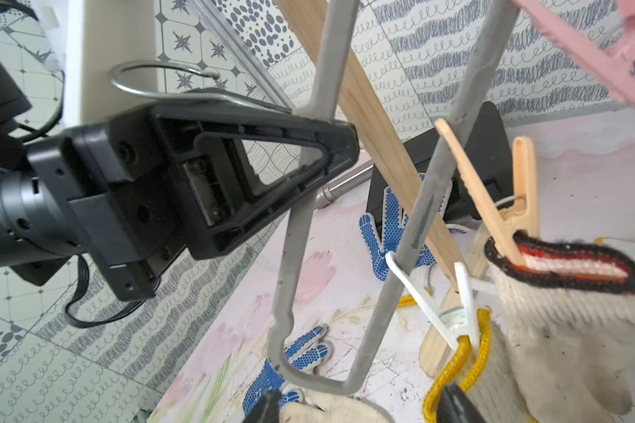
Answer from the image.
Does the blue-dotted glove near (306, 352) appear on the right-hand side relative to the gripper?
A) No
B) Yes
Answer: A
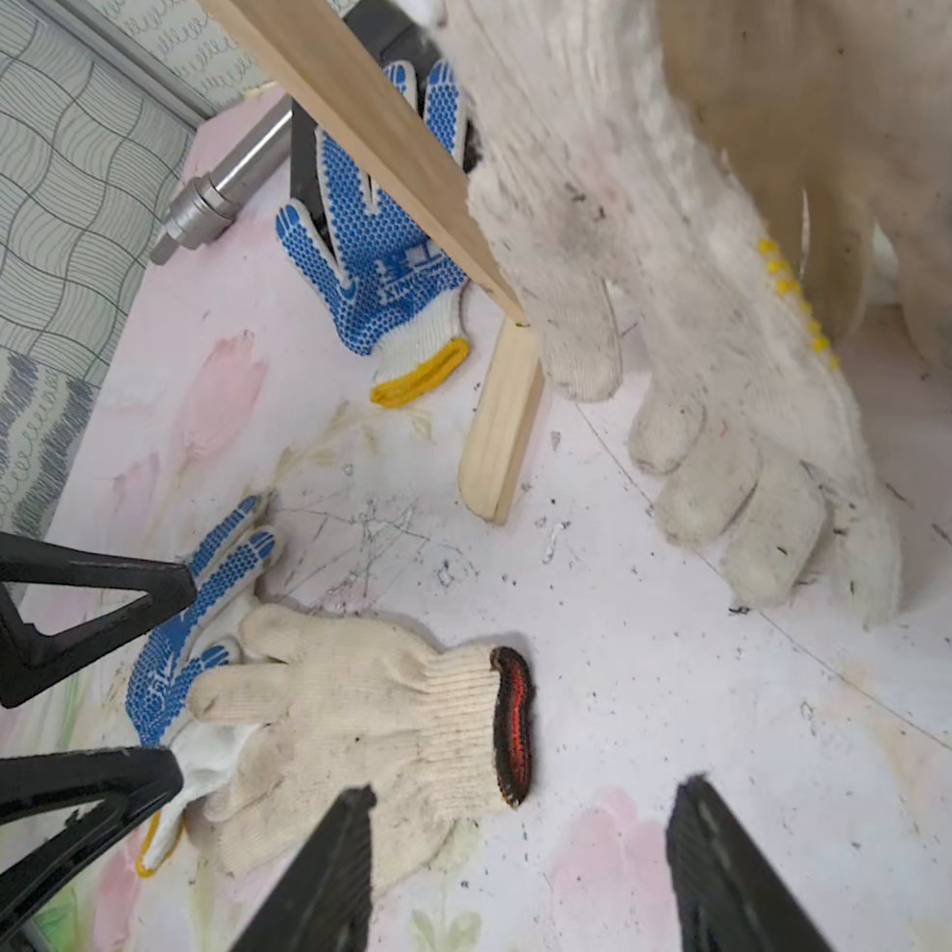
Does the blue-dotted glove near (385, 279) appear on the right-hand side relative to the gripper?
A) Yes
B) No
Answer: B
